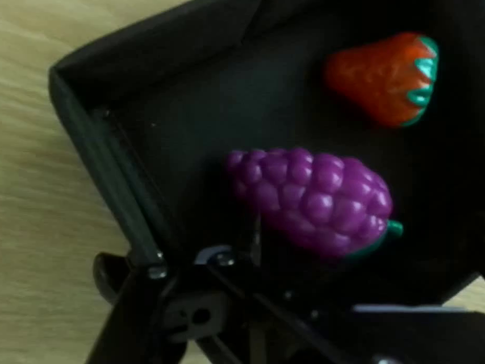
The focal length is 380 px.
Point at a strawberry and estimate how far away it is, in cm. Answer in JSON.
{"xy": [379, 81], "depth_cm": 18.6}
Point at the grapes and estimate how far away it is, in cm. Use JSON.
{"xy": [315, 201], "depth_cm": 15.7}
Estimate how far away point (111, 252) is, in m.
0.170
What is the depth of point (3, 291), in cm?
15.8
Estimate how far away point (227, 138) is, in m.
0.183
